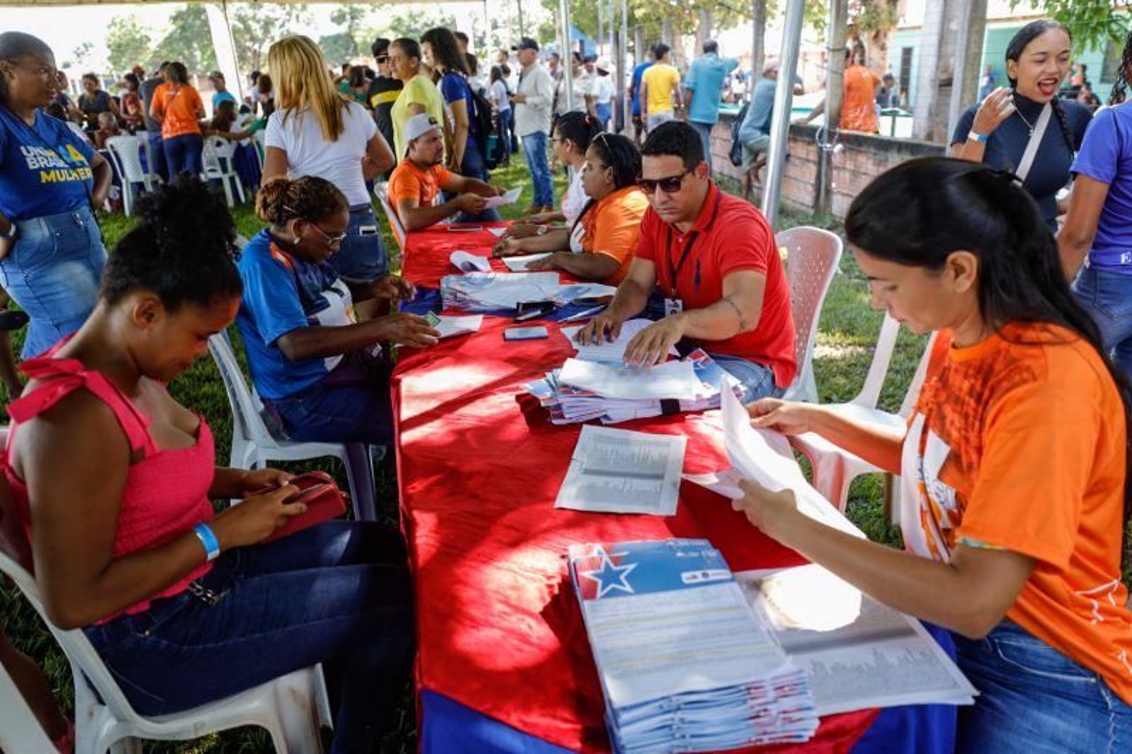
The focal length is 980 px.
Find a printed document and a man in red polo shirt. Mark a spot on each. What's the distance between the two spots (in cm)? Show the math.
Printed document: pixel (852, 644), depth ~ 112.1 cm
Man in red polo shirt: pixel (703, 272), depth ~ 230.1 cm
Difference in the image plane ~ 55.4 cm
Depth difference = 230.1 - 112.1 = 118.0 cm
Total distance = sqrt(difference in the image plane**2 + depth difference**2) = sqrt(55.4**2 + 118.0**2) = 130.4 cm
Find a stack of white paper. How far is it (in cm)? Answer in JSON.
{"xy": [685, 652], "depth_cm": 106.0}
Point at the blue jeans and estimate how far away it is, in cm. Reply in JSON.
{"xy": [279, 628], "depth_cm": 146.7}
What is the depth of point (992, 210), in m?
1.16
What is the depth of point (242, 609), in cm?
146.5
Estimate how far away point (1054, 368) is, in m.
1.11
